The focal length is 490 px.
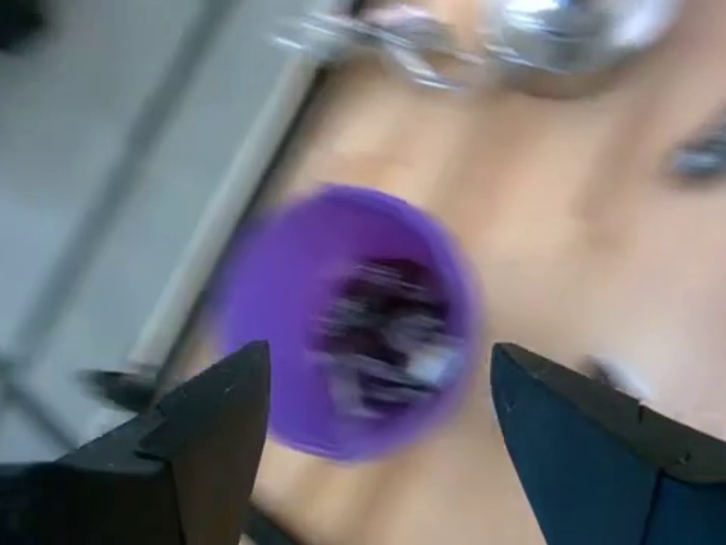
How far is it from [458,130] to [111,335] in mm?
1441

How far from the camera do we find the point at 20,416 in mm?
1548

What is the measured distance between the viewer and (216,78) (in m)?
1.59

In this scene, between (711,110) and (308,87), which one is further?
(308,87)

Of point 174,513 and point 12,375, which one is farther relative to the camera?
point 12,375

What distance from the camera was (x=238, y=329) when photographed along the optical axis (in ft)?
0.97

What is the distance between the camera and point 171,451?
60 mm

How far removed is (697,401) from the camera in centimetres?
31.0

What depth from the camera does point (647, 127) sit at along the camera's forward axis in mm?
352

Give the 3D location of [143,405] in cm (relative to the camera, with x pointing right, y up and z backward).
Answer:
(-18.4, -11.1, -40.1)

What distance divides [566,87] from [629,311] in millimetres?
164

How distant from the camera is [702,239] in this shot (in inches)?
12.91

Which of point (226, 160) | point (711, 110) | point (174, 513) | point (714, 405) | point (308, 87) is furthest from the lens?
point (226, 160)

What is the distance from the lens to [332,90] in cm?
43.6

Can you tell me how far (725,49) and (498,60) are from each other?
149mm

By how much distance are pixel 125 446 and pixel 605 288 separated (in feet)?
1.11

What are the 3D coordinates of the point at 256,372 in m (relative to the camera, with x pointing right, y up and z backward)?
(-0.019, -0.018, -0.089)

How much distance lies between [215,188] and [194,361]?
3.830 feet

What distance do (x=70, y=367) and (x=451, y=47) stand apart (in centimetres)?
159.1

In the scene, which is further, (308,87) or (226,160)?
(226,160)

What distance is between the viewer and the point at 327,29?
15.60 inches

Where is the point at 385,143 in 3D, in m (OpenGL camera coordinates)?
(0.018, 0.106, -0.410)

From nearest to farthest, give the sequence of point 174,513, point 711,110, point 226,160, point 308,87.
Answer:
point 174,513
point 711,110
point 308,87
point 226,160
